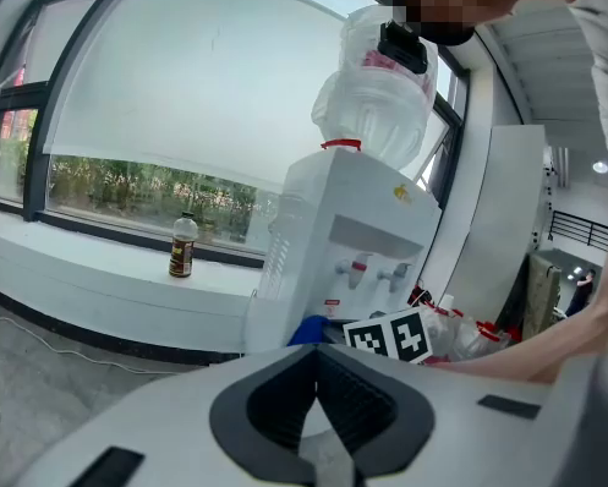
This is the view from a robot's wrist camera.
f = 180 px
### Camera distance of pixel <323, 293>? No need to be exact.
34 cm

### Distance of pixel <418, 230> from the lens? No need to be exact.
33 cm

### closer one? pixel <226, 185> / the dispenser at <348, 236>
the dispenser at <348, 236>

